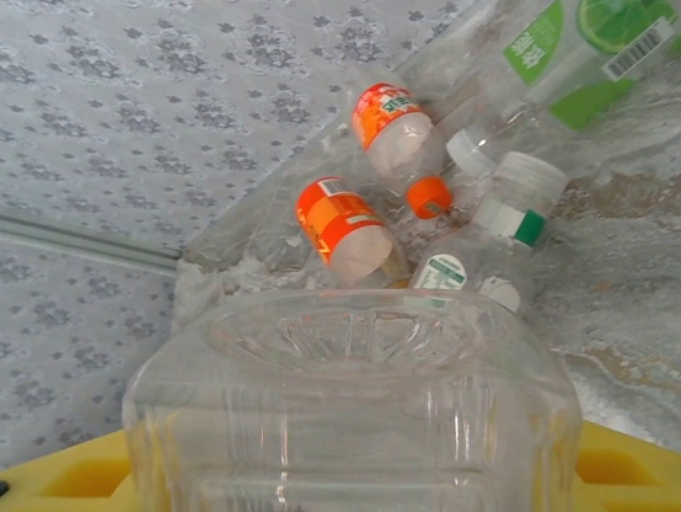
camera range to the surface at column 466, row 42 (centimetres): 39.6
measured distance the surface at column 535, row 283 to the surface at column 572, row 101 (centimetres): 11.0
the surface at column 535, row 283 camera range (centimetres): 30.0
